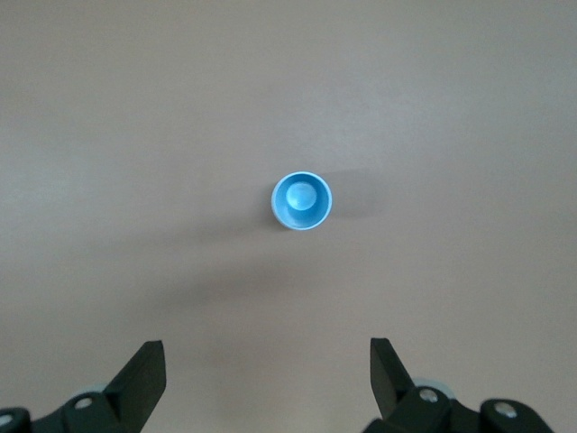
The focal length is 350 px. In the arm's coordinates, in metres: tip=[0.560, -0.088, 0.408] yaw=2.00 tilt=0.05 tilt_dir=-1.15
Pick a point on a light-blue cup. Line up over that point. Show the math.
Light-blue cup: at (301, 200)
Going straight down, the gripper lands at: (294, 224)
Gap right in the picture ≈ 0.011 m
Gap up in the picture ≈ 0.040 m
Picture right, in the arm's axes = (cos(yaw), sin(yaw)) = (cos(2.00), sin(2.00)) = (-0.416, 0.909)
Picture up, in the arm's axes = (-sin(yaw), cos(yaw)) = (-0.909, -0.416)
Move = gap right × picture right + gap up × picture up = 0.011 × (-0.416, 0.909) + 0.040 × (-0.909, -0.416) = (-0.041, -0.007) m
Target = tip + move = (0.560, -0.088) + (-0.041, -0.007) = (0.519, -0.095) m
Distance to move = √((-0.041)² + (-0.007)²) = 0.042 m
Lined up to begin with (within 0.02 m)? 0.042 ≥ 0.02, so no
